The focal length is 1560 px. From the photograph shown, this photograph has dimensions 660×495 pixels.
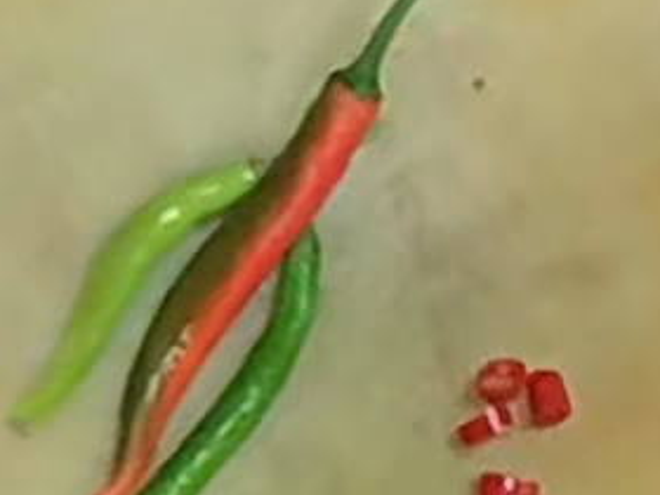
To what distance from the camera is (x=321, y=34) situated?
0.475 m

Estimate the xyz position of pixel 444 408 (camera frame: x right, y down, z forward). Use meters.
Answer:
(0.032, 0.045, 0.441)

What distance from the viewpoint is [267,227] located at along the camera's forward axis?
44.4 centimetres

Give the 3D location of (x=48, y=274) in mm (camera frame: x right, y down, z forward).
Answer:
(-82, 8, 453)

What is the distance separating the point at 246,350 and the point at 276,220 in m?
0.038

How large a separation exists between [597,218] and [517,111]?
4.0 centimetres

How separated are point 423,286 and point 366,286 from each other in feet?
0.054

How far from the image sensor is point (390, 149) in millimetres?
465

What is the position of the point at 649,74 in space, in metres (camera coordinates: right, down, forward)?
(0.095, -0.051, 0.462)

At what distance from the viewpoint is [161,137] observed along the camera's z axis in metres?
0.466

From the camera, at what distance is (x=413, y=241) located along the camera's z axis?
1.500ft

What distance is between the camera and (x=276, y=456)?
1.428 feet

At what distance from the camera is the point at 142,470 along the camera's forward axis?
0.428 metres

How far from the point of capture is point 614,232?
453 millimetres

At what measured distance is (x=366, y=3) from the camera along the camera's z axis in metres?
0.476

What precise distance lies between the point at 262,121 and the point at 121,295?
0.069m

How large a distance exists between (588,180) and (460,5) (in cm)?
6.7

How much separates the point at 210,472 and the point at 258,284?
0.179 ft
